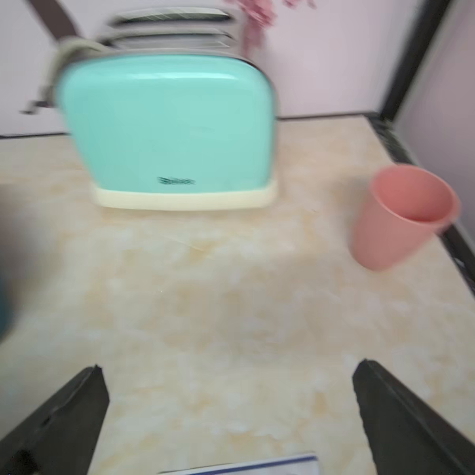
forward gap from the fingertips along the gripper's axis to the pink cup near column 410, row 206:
22 centimetres
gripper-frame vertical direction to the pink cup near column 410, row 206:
down
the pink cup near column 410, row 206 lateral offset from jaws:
20 centimetres to the right
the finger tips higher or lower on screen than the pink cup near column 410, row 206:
lower
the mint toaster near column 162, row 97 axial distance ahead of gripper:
25 centimetres
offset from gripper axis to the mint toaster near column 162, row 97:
8 centimetres to the left, then 8 centimetres up
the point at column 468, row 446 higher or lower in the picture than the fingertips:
lower
